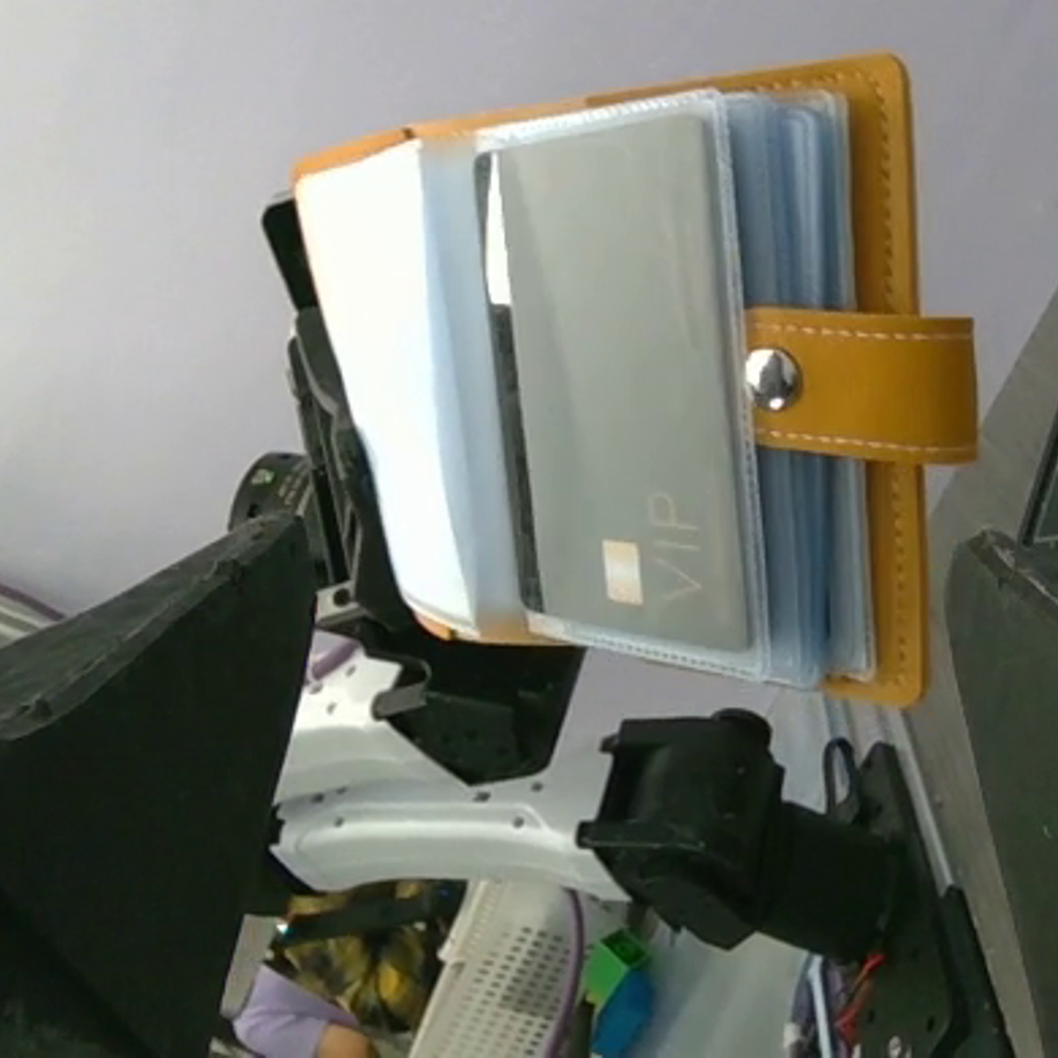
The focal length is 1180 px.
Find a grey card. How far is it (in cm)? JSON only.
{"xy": [609, 256], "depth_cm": 18.4}
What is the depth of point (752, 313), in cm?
16.7
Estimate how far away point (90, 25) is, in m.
0.747
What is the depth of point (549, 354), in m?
0.198
